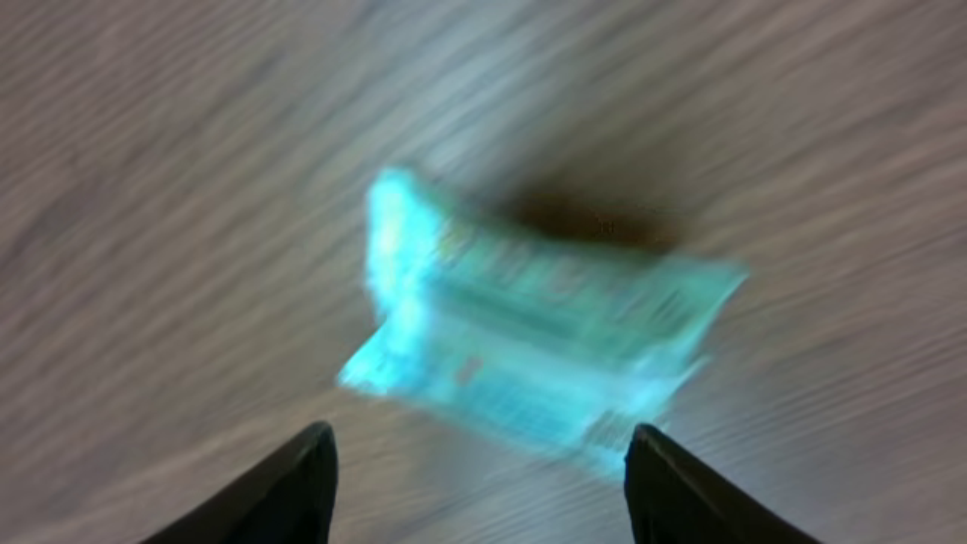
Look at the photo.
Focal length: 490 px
Which way should I jog the tool to line it up with the teal wipes packet, left or right?
right

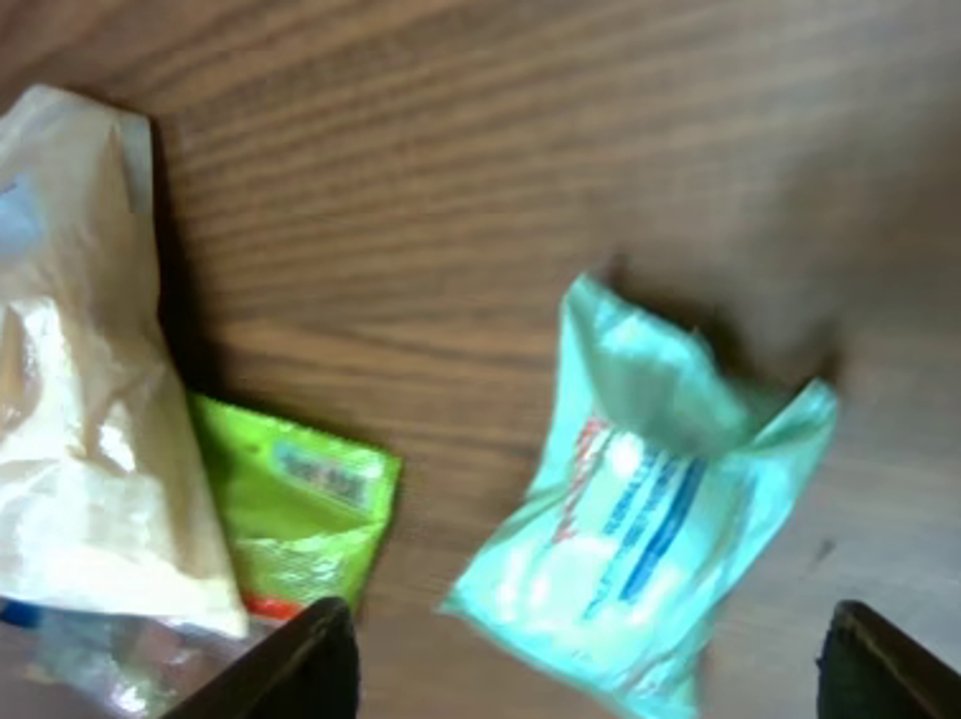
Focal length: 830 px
Which way should I jog the tool to line it up with the green packet located at [301, 483], left or right?
left

